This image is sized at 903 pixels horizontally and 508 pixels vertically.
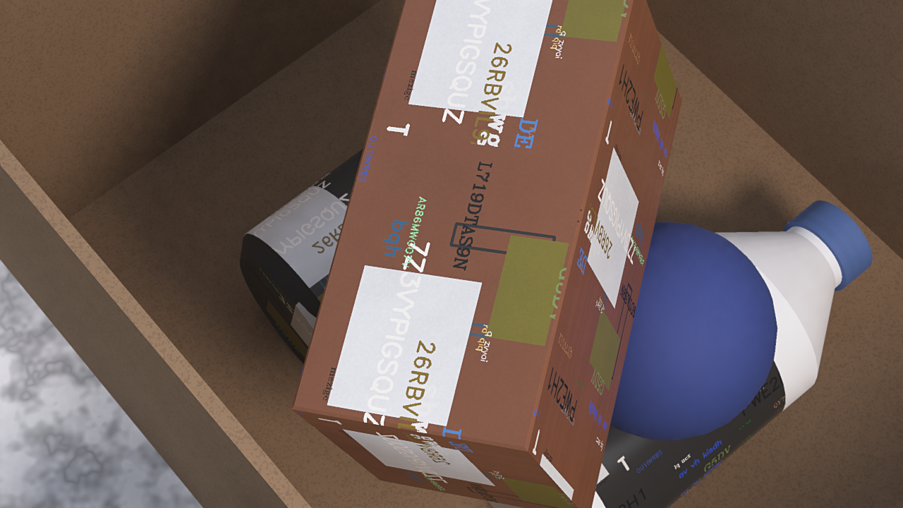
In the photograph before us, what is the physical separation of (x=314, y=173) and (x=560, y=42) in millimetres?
236

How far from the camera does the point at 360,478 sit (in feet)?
2.107

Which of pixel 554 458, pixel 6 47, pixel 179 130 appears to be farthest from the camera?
pixel 179 130

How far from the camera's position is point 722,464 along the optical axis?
0.643 m

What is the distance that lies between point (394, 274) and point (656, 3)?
0.282m

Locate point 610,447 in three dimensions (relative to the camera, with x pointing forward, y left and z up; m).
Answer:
(0.577, -0.050, -0.061)

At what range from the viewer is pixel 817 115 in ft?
2.173

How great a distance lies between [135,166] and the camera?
69.6 centimetres

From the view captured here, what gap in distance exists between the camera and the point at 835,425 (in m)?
0.648

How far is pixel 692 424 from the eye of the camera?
53.7cm

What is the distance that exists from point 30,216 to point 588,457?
174 mm

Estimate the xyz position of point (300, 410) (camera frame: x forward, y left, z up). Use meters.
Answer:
(0.460, 0.038, -0.040)

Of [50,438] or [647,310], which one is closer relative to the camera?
[647,310]

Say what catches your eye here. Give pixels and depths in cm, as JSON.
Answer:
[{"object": "ball", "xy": [694, 337], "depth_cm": 52.3}]

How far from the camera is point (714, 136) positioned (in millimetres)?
702

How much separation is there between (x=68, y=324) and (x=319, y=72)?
0.154m

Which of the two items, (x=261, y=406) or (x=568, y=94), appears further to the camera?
(x=261, y=406)

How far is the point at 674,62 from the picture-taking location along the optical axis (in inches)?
28.24
